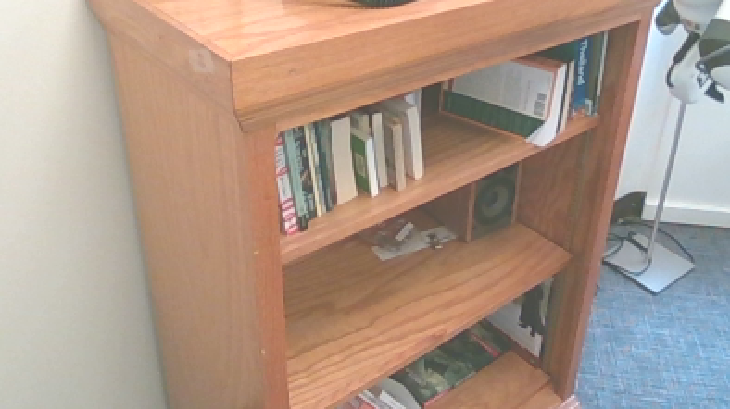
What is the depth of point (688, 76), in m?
0.909
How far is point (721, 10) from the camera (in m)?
0.775
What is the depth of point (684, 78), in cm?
91.3
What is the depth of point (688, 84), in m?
0.918
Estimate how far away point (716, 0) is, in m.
0.821
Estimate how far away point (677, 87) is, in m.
0.938
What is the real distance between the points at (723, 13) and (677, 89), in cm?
18.8
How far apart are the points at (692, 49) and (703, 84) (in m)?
0.059
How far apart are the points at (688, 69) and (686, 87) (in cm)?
2.6
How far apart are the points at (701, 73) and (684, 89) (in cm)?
3.0
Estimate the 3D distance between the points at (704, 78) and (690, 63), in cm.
4.5
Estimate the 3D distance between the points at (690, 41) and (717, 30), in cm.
14.5
